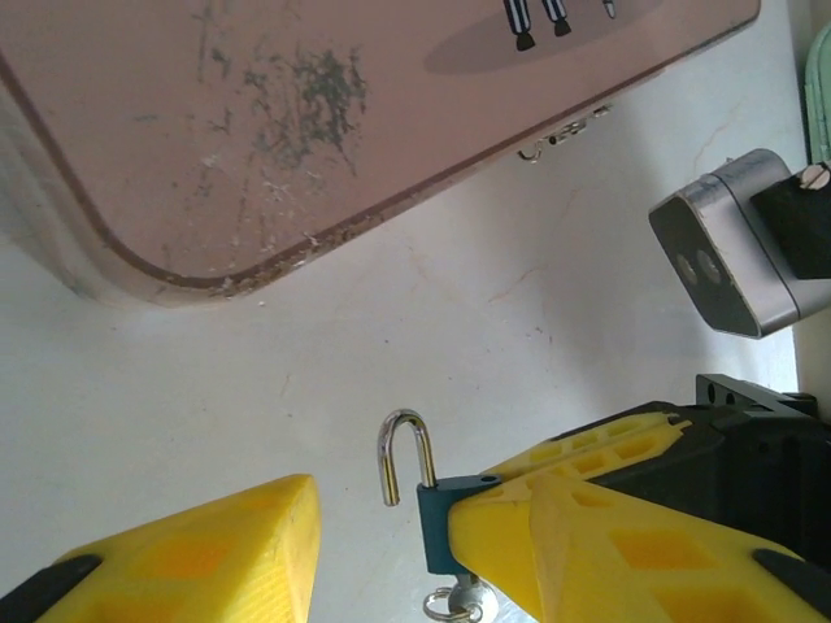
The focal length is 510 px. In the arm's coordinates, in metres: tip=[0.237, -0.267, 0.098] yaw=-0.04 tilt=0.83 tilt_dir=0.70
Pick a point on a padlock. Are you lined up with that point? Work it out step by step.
Padlock: pixel (435, 530)
Where the gripper would land if it went straight down: (258, 440)
Error right in the image: about 0.032 m
Error up in the image: about -0.022 m
Image right, in the arm's axes = (cos(yaw), sin(yaw)) = (cos(-0.04), sin(-0.04)) = (0.999, -0.040)
Image up, in the arm's axes = (-sin(yaw), cos(yaw)) = (0.040, 0.999)
Move = error right * image right + error up * image up = 0.032 * (0.999, -0.040) + (-0.022) * (0.040, 0.999) = (0.031, -0.023) m
New position = tip + move = (0.237, -0.267) + (0.031, -0.023) = (0.268, -0.290) m
Distance to move = sqrt(0.031^2 + (-0.023)^2) = 0.039 m
Lined up (within 0.02 m)? 0.039 >= 0.02, so no
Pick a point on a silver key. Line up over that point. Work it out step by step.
Silver key: pixel (464, 605)
Where the gripper would land if it went straight down: (258, 440)
Error right in the image: about 0.040 m
Error up in the image: about -0.043 m
Image right, in the arm's axes = (cos(yaw), sin(yaw)) = (cos(-0.04), sin(-0.04)) = (0.999, -0.040)
Image up, in the arm's axes = (-sin(yaw), cos(yaw)) = (0.040, 0.999)
Move = error right * image right + error up * image up = 0.040 * (0.999, -0.040) + (-0.043) * (0.040, 0.999) = (0.038, -0.045) m
New position = tip + move = (0.237, -0.267) + (0.038, -0.045) = (0.275, -0.312) m
Distance to move = sqrt(0.038^2 + (-0.045)^2) = 0.059 m
Lined up already (within 0.02 m)? 0.059 >= 0.02, so no
